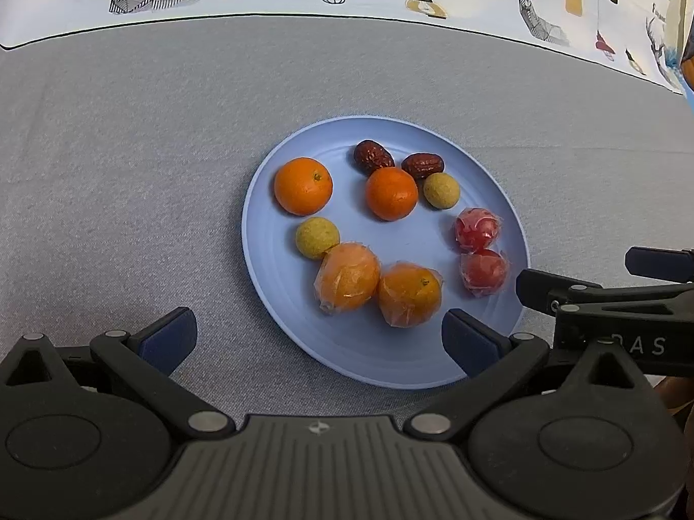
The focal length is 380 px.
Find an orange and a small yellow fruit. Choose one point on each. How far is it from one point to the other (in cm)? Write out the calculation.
Orange: pixel (303, 184), depth: about 23.9 cm
Small yellow fruit: pixel (317, 234), depth: about 22.9 cm
Difference in the image plane: about 3.3 cm
Depth difference = 23.9 - 22.9 = 1.0 cm
Distance = sqrt(difference in the image plane^2 + depth difference^2) = sqrt(3.3^2 + 1.0^2) = 3.4 cm
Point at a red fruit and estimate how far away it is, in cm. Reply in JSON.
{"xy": [475, 225], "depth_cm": 24.9}
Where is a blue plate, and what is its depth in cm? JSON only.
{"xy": [357, 345], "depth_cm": 21.4}
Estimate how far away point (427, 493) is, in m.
0.043
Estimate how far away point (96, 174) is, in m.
0.245
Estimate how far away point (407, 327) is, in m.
0.207
